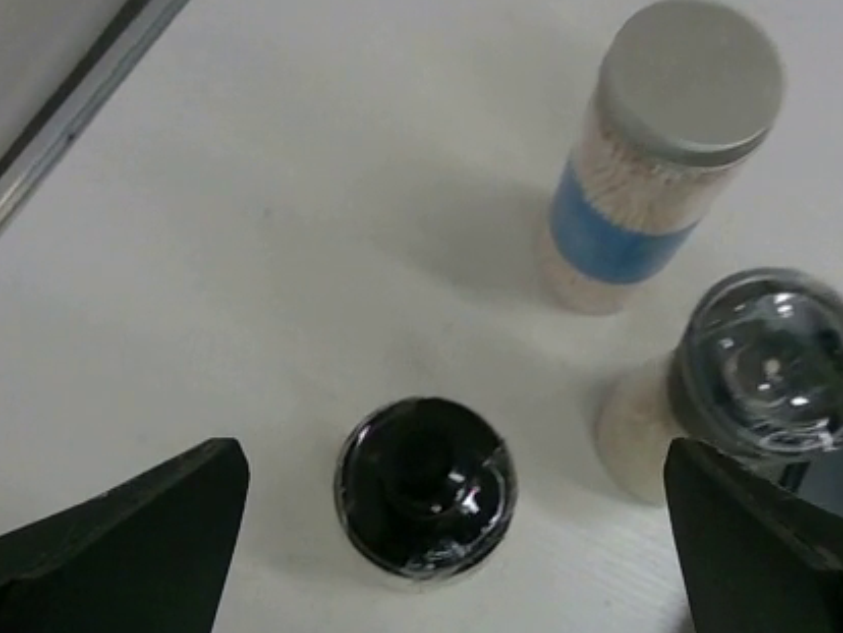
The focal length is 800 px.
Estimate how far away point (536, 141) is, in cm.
40.8
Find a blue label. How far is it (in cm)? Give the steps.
Position in the image: (611, 255)
Opposite edges: (552, 206), (664, 263)
Size in the image = √((664 − 552)² + (263 − 206)²) = 126 px
True size ≈ 5.2 cm
Depth = focal length × true size / size in the image = 800 × 5.2 / 126 = 33.0 cm
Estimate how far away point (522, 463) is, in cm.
36.2
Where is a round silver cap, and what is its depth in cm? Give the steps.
Position in the image: (689, 88)
Opposite edges: (613, 42), (771, 121)
Size in the image = √((771 − 613)² + (121 − 42)²) = 177 px
True size ≈ 5.6 cm
Depth = focal length × true size / size in the image = 800 × 5.6 / 177 = 25.3 cm
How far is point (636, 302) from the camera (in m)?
0.388
